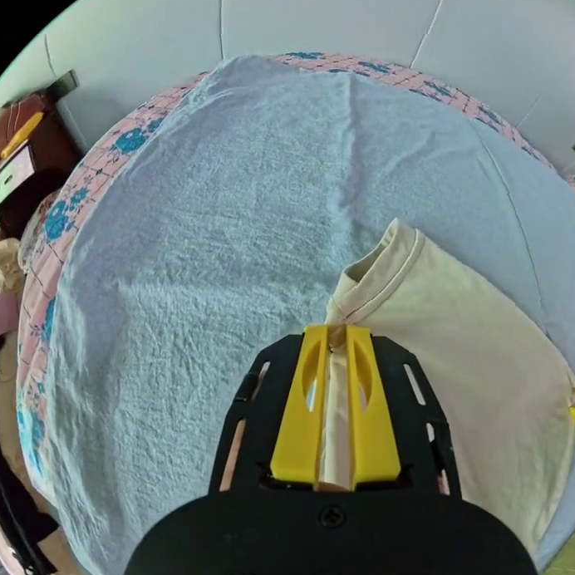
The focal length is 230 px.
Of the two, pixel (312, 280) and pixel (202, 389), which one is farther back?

I'd go with pixel (312, 280).

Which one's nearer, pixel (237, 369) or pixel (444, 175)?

That would be pixel (237, 369).

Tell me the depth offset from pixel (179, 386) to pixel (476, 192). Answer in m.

0.125 meters behind.

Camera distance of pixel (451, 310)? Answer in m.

Roughly 0.231 meters from the viewpoint.

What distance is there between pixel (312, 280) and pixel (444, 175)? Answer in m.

About 0.335 meters.

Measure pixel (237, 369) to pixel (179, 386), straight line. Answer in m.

Around 0.063 meters.

